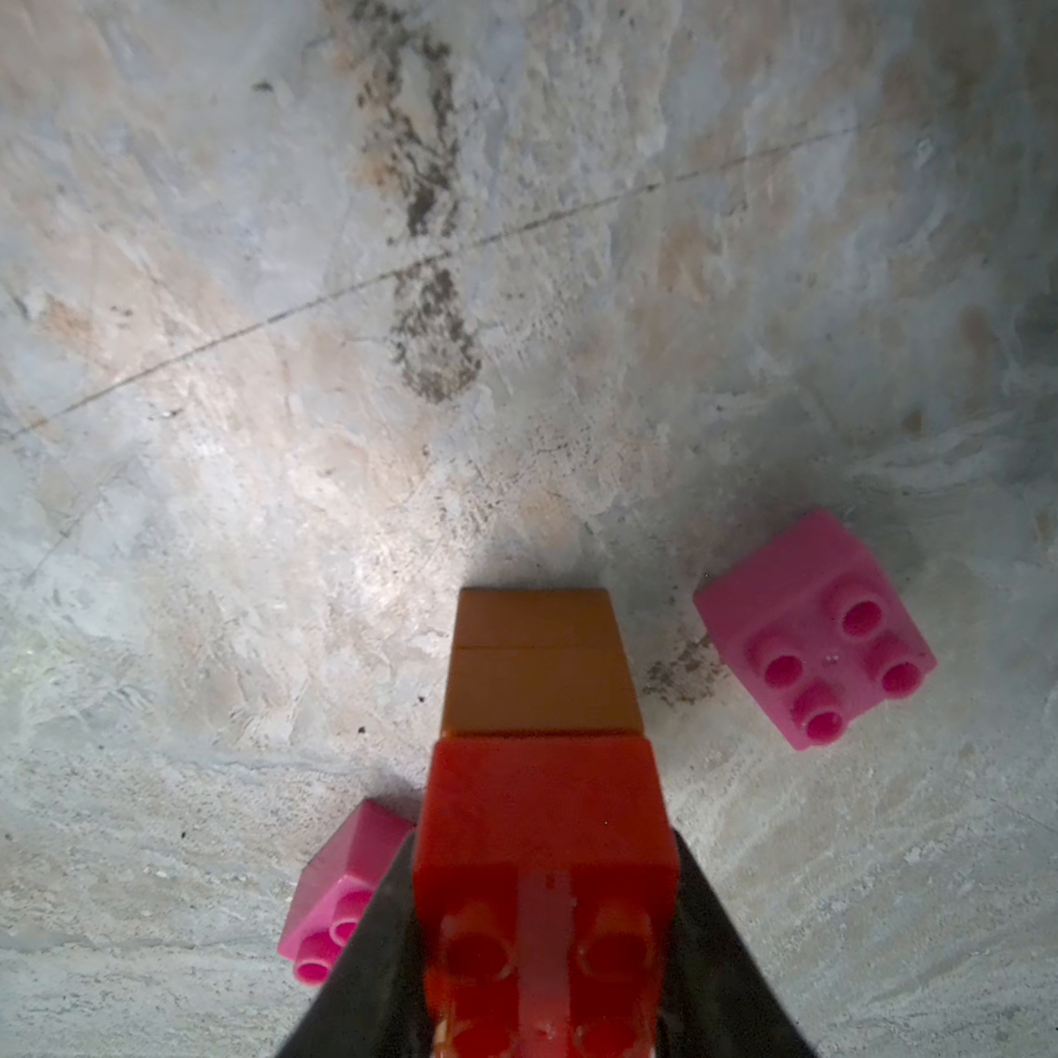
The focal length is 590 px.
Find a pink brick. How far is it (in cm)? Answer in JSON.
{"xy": [808, 622], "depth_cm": 11.0}
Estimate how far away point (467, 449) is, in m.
0.11
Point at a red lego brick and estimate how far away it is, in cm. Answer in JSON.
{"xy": [544, 865], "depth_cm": 7.2}
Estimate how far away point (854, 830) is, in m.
0.16
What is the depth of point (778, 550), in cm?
11.9
